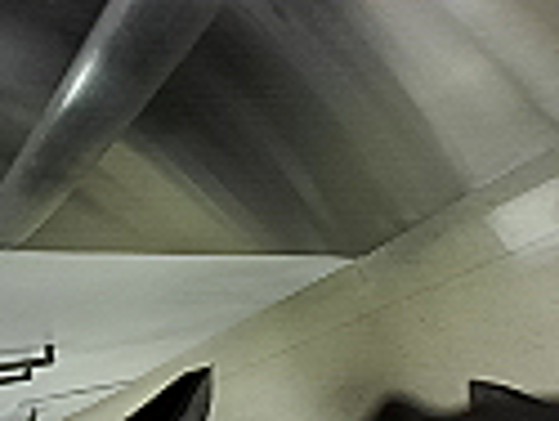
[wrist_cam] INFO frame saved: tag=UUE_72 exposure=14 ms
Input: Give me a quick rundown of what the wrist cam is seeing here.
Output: It's a tilted close-up of a shiny, brushed-metal-looking surface with a rounded metal bar in the upper left. Below it are a plain white surface on the left and a beige surface on the right. Dark, partly cut-off shapes, probably the gripper, poke in along the bottom edge.
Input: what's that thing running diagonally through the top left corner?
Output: A shiny, rounded metal bar
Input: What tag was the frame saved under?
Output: The frame was saved under tag UUE_72.
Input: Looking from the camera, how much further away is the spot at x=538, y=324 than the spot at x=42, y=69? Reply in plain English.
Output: By about 20.6 inches.
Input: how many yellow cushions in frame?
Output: None
